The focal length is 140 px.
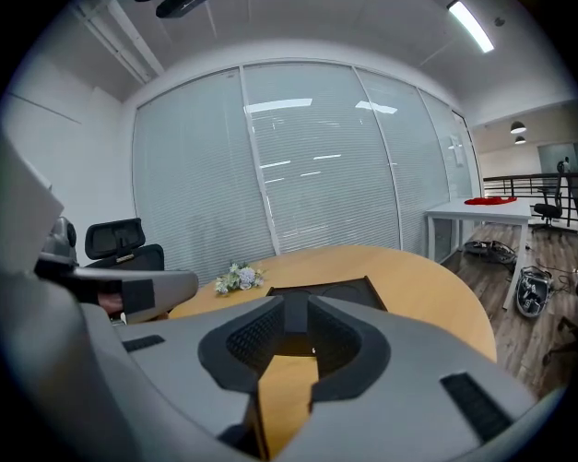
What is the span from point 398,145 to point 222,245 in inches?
64.73

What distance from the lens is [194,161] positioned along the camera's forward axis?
77.5 centimetres

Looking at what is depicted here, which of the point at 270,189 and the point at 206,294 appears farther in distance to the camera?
the point at 270,189

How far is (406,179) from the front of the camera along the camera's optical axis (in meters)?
0.97

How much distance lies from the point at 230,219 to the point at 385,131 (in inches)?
56.50

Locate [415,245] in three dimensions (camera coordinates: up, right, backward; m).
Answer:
(-0.146, 1.223, -1.075)

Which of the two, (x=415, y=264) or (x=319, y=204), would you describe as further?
(x=319, y=204)

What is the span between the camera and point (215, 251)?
86.4 centimetres

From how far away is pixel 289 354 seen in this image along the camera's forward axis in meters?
0.20

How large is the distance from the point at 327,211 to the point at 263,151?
1.906 ft

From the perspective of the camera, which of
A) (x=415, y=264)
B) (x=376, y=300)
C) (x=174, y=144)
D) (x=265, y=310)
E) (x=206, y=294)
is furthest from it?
(x=174, y=144)

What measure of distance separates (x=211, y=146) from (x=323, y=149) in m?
0.75

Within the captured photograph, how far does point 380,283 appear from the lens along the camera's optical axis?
340 mm

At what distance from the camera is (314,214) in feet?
2.99

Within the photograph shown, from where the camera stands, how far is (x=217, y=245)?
2.826ft

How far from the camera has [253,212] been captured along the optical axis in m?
0.87

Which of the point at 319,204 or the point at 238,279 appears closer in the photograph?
the point at 238,279

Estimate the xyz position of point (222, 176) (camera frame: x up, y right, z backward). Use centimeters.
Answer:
(34.7, -42.5, -81.4)

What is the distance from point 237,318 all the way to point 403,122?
1788mm

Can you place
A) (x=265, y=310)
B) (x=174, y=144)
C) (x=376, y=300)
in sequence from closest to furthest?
1. (x=265, y=310)
2. (x=376, y=300)
3. (x=174, y=144)

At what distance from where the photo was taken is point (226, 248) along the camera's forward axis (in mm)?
871

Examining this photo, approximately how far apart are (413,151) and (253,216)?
155.4 cm

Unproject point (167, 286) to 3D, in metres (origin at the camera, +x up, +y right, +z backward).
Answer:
(-0.038, -0.083, -0.074)
